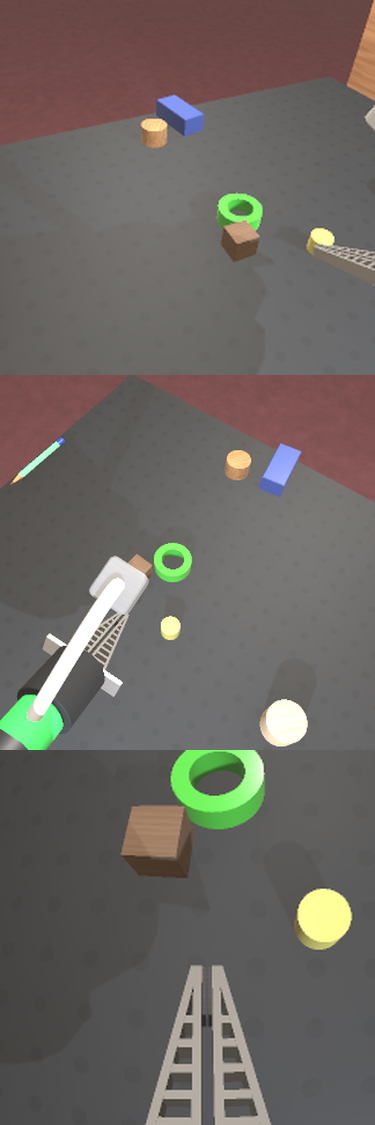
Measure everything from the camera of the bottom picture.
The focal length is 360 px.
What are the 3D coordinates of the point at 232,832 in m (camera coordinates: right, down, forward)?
(0.025, -0.059, 0.196)

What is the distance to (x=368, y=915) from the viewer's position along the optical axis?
0.171 meters

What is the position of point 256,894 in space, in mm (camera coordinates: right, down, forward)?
(36, -23, 186)

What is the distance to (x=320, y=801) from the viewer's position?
0.189 m

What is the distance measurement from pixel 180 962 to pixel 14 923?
112mm

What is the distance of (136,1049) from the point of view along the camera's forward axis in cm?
18.2

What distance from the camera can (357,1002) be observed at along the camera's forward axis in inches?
6.46

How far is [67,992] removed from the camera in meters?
0.197

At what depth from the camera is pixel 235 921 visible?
0.185 m

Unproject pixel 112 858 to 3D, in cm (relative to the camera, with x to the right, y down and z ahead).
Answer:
(-4.5, -4.6, 20.8)

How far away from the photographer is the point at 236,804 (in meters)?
0.178

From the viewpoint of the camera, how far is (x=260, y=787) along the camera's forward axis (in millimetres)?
177

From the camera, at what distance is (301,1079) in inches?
6.40
